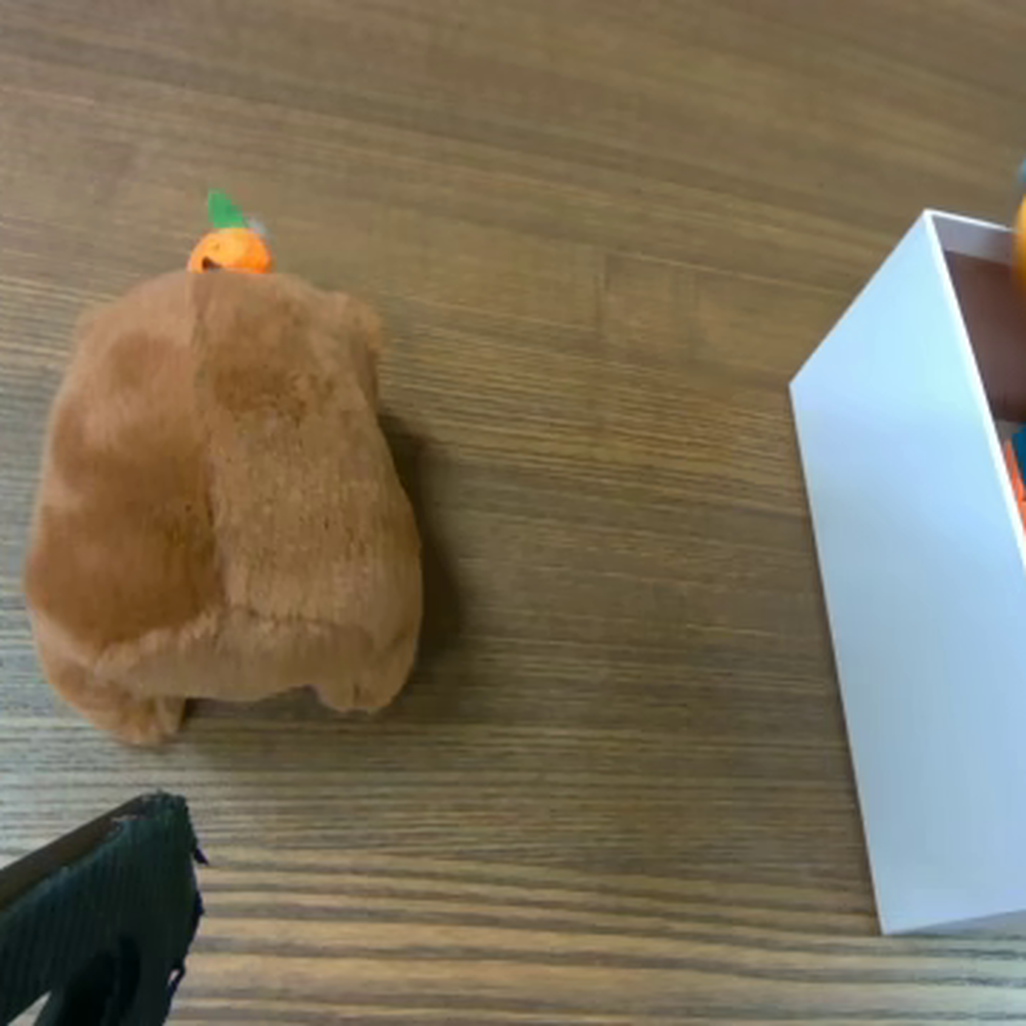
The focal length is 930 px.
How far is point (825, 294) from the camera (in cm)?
37.5
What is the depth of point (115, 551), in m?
0.17
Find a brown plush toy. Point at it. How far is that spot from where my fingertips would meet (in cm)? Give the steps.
Where the fingertips would meet: pixel (632, 841), depth ≈ 9.5 cm
Brown plush toy: pixel (226, 540), depth ≈ 17.4 cm
Ahead = object depth - fingertip depth = 17.4 - 9.5 = 7.9 cm
Right of the fingertips ≈ -7.7 cm
Down from the fingertips ≈ -2.9 cm
Straight-line distance = sqrt(ahead^2 + right^2 + down^2) = sqrt(7.9^2 + (-7.7)^2 + (-2.9)^2) = 11.4 cm
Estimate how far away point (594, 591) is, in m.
0.28
